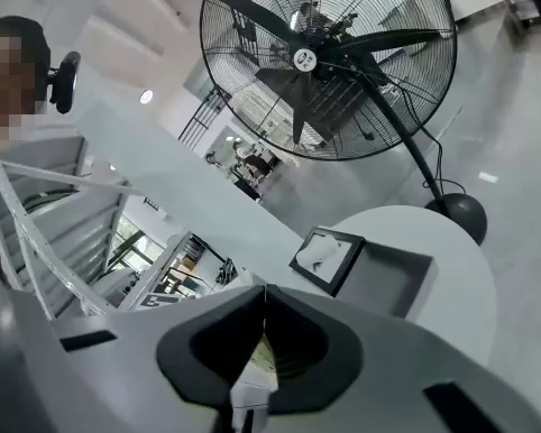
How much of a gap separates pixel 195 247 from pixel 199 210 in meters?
4.68

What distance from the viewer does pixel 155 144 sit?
1.875ft

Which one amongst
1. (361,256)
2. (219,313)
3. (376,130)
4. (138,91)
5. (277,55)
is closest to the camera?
(219,313)

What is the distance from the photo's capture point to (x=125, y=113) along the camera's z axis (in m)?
0.51

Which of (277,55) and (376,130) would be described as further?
(376,130)

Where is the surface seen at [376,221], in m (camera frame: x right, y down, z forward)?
(0.255, 0.015, 0.369)

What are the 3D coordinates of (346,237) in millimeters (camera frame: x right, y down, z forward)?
(142, 40, 303)

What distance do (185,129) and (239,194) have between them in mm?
5824

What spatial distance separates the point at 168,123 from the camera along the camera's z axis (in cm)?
483.5

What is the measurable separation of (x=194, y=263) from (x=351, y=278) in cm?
531.6

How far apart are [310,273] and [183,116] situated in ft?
21.25

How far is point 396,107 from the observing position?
1.329 ft

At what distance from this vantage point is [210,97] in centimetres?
482.6

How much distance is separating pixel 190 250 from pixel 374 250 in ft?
17.46

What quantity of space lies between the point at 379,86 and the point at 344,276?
0.55 meters

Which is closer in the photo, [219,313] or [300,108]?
[219,313]

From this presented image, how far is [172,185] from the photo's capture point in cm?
62.4

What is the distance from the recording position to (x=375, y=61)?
1.006 ft

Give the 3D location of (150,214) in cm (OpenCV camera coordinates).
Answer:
(-449.8, -0.6, 560.3)

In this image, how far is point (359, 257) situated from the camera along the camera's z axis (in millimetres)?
272

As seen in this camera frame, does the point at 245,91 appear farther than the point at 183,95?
No

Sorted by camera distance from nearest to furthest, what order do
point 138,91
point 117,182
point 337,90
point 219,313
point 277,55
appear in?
1. point 219,313
2. point 277,55
3. point 337,90
4. point 117,182
5. point 138,91

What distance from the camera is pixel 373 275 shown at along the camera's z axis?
291mm
